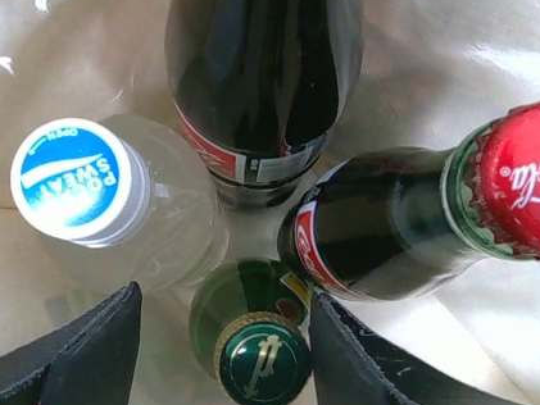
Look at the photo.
What's the range from the camera to the surface at (82, 217)?
(A) 4.6 inches
(B) 2.1 inches
A
What's the range from the camera to the surface at (77, 145)?
(A) 15.1 inches
(B) 4.7 inches
(C) 8.4 inches
B
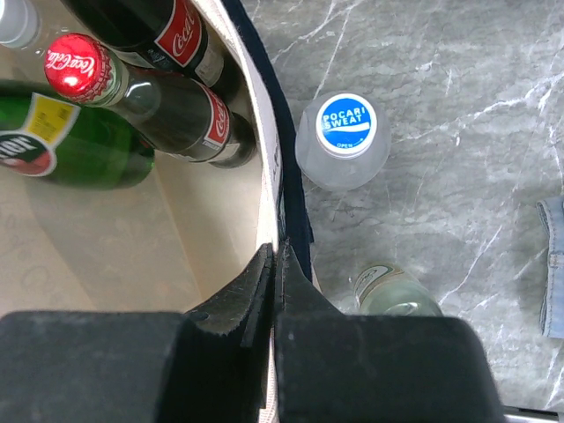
What's the range from the camera to the surface at (225, 85)?
(A) 12.9 inches
(B) 7.7 inches
A
What's the range from the camera to the surface at (274, 18)?
(A) 7.0 inches
(B) 14.7 inches
(C) 3.3 inches
B
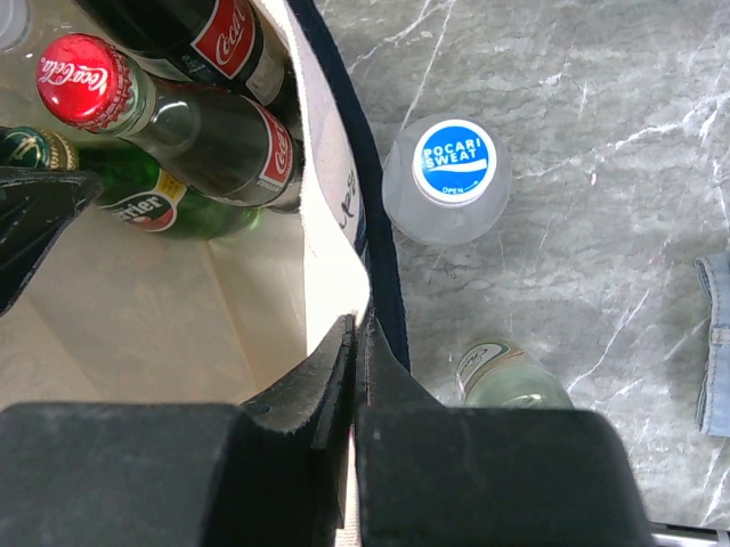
What's the range from the camera to the surface at (97, 146)?
(A) 12.4 inches
(B) 8.7 inches
(C) 6.1 inches
(D) 4.3 inches
B
What's the range from the camera to the surface at (386, 352)?
(A) 2.4 inches
(B) 4.2 inches
(C) 7.5 inches
(D) 13.2 inches
B
